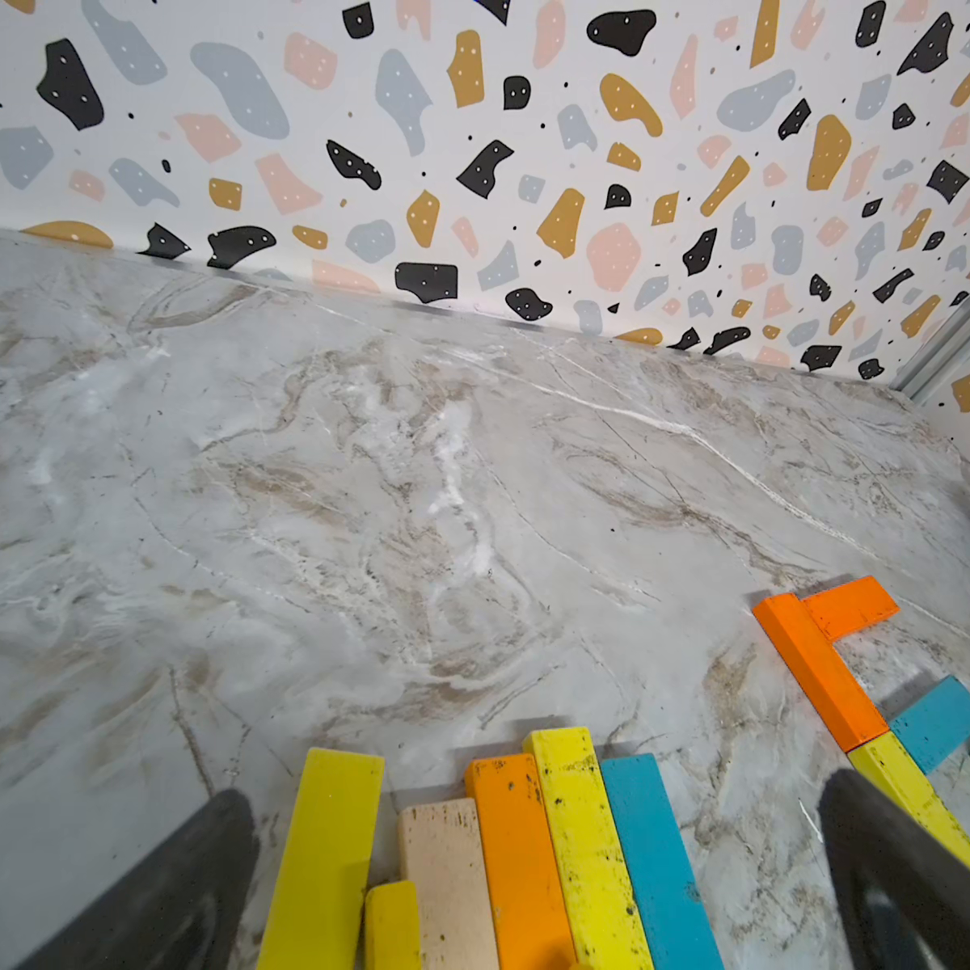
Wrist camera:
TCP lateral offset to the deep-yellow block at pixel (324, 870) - 6.6 centimetres left
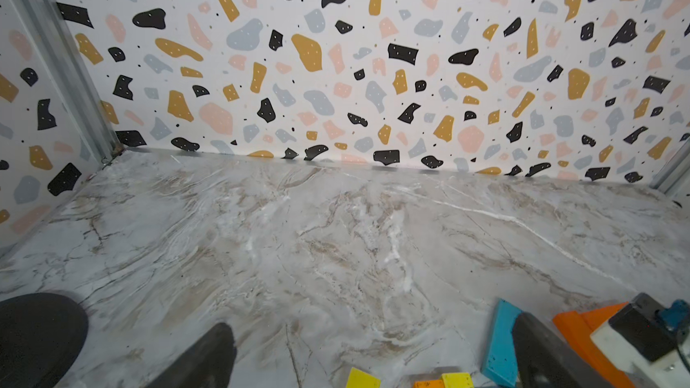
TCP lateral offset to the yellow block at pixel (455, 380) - 9.1 centimetres right
